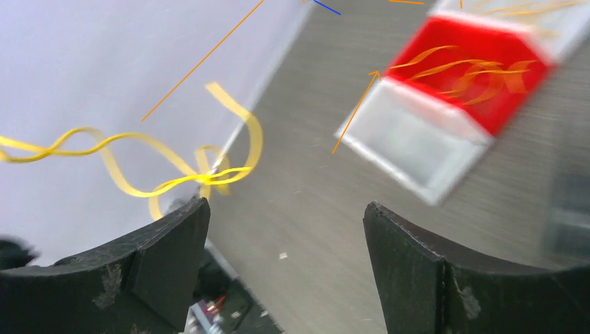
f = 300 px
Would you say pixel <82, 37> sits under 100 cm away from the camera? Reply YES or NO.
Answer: YES
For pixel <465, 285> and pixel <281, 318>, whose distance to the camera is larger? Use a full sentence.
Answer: Of pixel <465, 285> and pixel <281, 318>, the camera is farther from pixel <281, 318>.
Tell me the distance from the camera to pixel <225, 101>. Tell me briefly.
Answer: The camera is separated from pixel <225, 101> by 83.1 cm.
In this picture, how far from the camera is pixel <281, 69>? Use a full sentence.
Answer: From the viewpoint of this photo, pixel <281, 69> is 77.1 cm away.
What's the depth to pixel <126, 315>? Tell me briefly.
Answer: The picture puts pixel <126, 315> at a depth of 7.6 cm.
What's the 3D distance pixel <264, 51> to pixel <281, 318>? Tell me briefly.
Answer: The distance separating pixel <264, 51> and pixel <281, 318> is roughly 68.4 cm.
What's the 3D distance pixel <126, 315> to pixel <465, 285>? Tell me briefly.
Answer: distance from pixel <126, 315> to pixel <465, 285> is roughly 8.1 cm
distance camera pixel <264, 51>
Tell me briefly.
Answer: The camera is separated from pixel <264, 51> by 85.3 cm.
